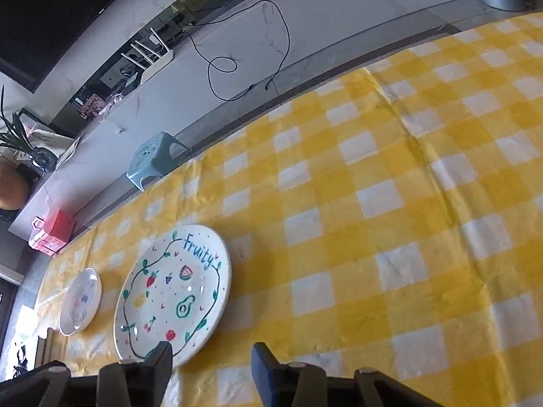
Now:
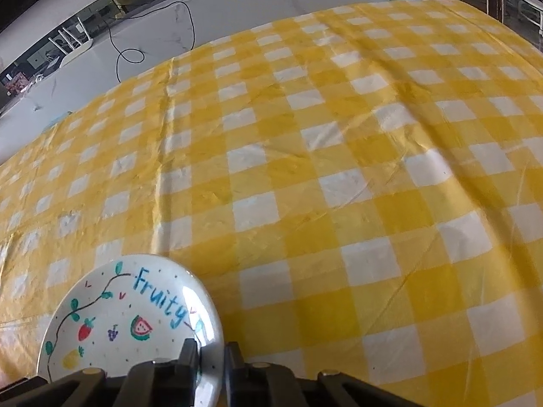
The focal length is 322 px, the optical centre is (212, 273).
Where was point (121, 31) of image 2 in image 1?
[205, 38]
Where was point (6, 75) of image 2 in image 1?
[75, 98]
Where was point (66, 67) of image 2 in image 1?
[148, 84]
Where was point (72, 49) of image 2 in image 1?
[151, 63]
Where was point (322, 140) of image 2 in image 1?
out of view
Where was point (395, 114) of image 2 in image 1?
out of view
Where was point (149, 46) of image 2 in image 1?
[240, 52]
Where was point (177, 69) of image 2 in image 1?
[388, 87]
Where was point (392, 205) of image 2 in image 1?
out of view
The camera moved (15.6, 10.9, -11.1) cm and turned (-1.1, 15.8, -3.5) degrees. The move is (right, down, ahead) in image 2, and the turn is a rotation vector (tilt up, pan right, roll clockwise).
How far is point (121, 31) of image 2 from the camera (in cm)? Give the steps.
In image 1: (205, 38)
Lens distortion: too large to triangulate
Depth by eye ~ 107.6 cm
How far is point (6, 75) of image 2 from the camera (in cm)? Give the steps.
In image 1: (75, 98)
Lens distortion: too large to triangulate
Depth by eye ~ 133.5 cm
